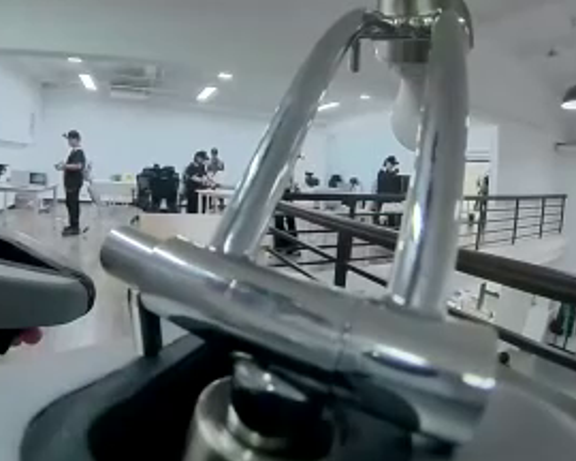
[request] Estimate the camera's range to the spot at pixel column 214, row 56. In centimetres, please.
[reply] 259.1
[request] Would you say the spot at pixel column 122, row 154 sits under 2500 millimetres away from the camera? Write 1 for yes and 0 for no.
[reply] 0
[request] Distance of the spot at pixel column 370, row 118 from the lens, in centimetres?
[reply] 592.2
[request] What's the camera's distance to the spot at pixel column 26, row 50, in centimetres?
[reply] 188.0
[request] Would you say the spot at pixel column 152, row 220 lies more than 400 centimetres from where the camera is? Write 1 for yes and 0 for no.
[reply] 0
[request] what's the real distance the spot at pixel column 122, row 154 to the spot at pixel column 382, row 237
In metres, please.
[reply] 6.099
